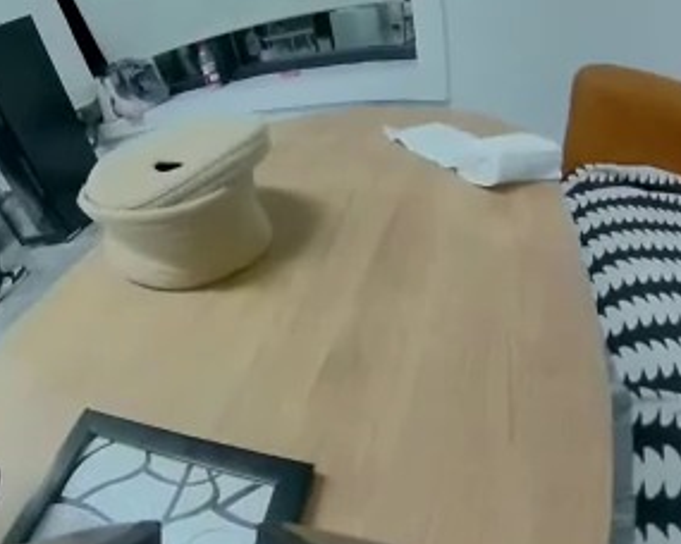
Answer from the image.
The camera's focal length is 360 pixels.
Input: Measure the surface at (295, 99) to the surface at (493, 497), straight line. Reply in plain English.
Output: Roughly 60 inches in a straight line.
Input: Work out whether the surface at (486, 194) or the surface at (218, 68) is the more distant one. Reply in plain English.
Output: The more distant is the surface at (218, 68).
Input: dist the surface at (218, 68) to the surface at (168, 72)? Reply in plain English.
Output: Straight line: 18 inches.
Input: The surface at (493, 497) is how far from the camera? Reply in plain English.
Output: I'd say 6 inches.
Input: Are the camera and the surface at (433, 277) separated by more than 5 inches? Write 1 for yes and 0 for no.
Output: 1
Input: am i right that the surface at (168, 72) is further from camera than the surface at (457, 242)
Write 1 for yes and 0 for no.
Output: 1
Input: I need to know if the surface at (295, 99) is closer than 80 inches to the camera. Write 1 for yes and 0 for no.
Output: 1
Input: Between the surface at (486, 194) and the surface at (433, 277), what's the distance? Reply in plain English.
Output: About 6 inches apart.
